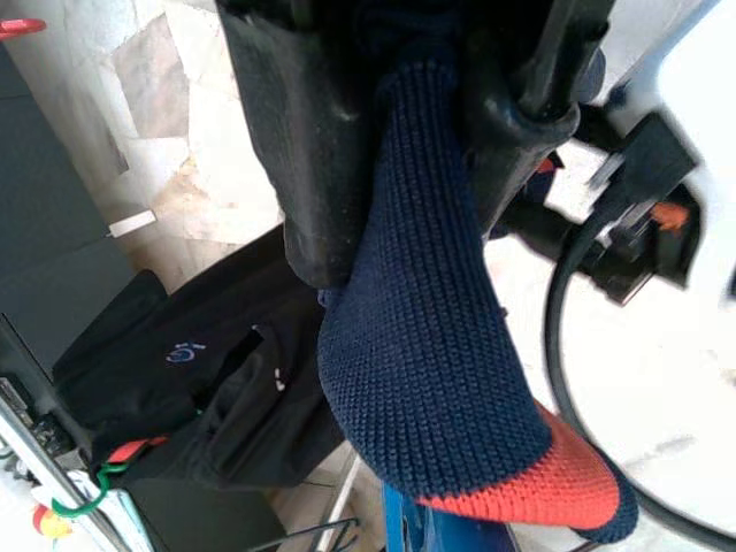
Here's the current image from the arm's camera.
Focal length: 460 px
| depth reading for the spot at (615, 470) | 7.3cm |
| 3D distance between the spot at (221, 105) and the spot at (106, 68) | 39.1cm |
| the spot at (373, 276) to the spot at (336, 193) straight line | 1.3cm |
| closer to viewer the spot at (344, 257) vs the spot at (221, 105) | the spot at (344, 257) |
